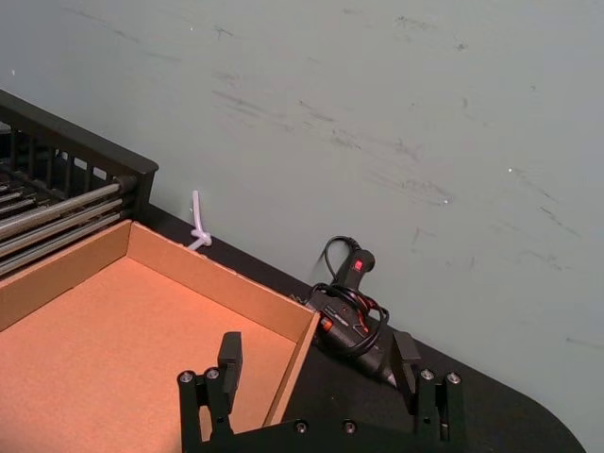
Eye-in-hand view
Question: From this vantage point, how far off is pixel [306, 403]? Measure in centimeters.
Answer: 29.8

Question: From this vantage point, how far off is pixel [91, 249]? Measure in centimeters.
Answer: 31.2

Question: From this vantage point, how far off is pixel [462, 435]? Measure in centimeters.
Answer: 13.7

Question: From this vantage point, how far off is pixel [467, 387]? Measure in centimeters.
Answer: 38.6

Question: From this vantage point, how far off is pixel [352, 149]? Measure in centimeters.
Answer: 38.4

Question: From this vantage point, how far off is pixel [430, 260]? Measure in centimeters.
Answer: 40.1

